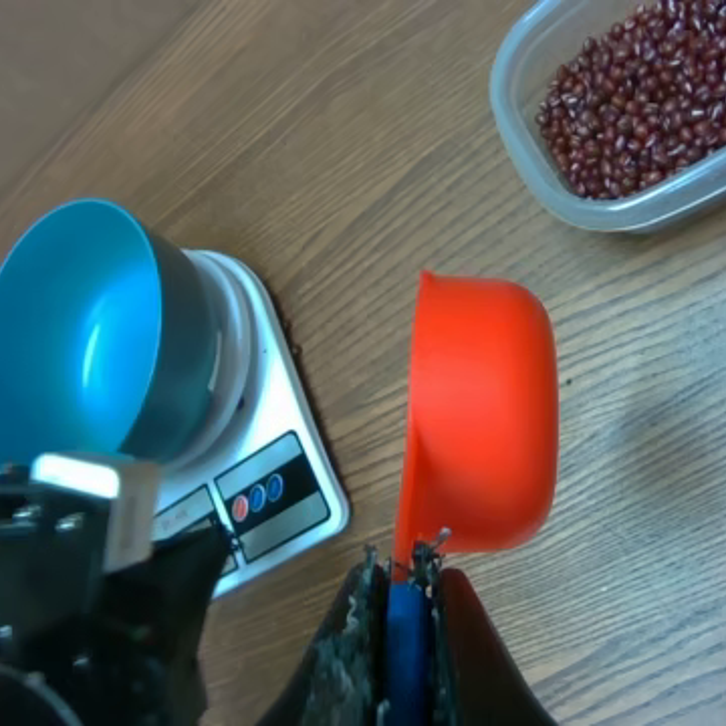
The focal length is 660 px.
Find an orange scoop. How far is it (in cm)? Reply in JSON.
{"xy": [478, 482], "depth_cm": 12.1}
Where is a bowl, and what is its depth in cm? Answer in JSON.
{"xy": [93, 361], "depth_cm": 43.4}
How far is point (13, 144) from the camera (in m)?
0.575
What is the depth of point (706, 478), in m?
0.293
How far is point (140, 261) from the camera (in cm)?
40.7
